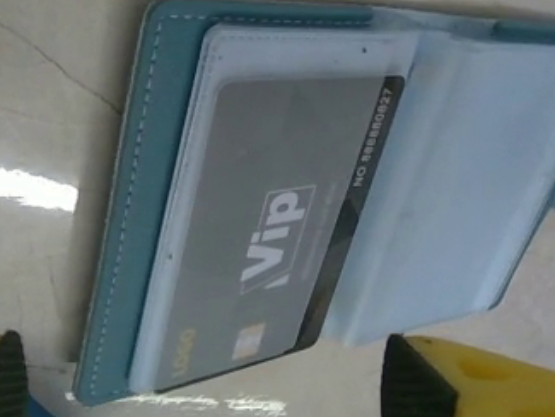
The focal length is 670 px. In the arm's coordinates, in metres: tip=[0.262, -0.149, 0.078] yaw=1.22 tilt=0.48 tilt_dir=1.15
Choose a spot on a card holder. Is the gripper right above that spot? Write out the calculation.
Card holder: pixel (465, 166)
Spot straight below the gripper: (66, 161)
Error right in the image ~ 0.107 m
Error up in the image ~ -0.025 m
Image right, in the arm's axes = (cos(yaw), sin(yaw)) = (cos(1.22), sin(1.22)) = (0.344, 0.939)
Image up, in the arm's axes = (-sin(yaw), cos(yaw)) = (-0.939, 0.344)
Move = error right * image right + error up * image up = 0.107 * (0.344, 0.939) + (-0.025) * (-0.939, 0.344) = (0.060, 0.092) m
Target = tip + move = (0.262, -0.149) + (0.060, 0.092) = (0.322, -0.057) m
Length of the move = sqrt(0.060**2 + 0.092**2) = 0.110 m
Lined up (within 0.02 m)? 0.110 >= 0.02, so no
